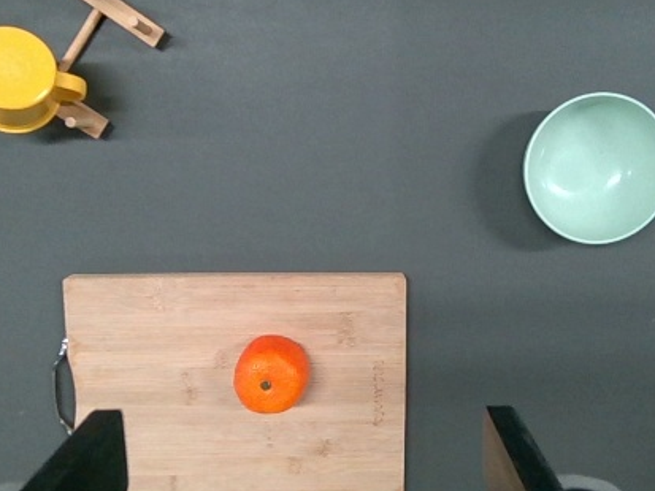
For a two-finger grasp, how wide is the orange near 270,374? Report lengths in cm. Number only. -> 7
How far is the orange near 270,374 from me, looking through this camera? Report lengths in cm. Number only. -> 55
